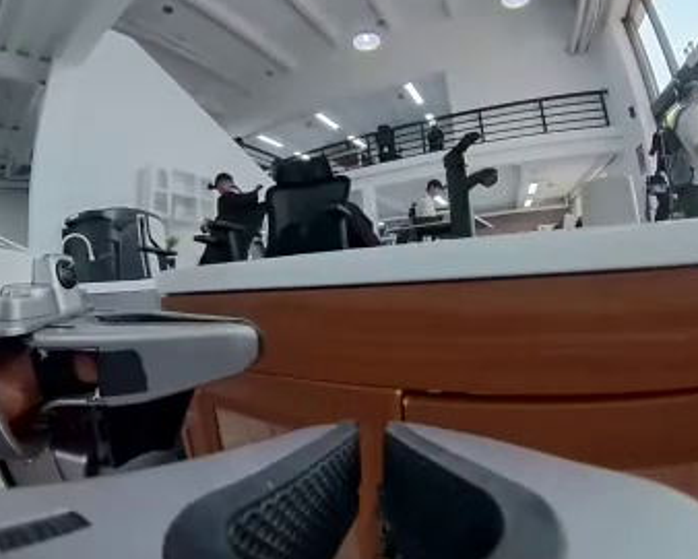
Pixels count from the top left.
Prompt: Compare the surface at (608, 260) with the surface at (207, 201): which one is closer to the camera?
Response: surface at (608, 260)

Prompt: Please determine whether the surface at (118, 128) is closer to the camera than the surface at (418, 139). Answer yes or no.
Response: Yes.

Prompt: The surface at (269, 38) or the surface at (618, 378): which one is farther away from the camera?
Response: surface at (269, 38)

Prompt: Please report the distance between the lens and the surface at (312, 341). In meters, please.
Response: 0.25

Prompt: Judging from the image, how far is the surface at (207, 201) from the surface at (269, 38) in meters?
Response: 5.25

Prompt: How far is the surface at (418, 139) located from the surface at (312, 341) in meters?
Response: 7.75

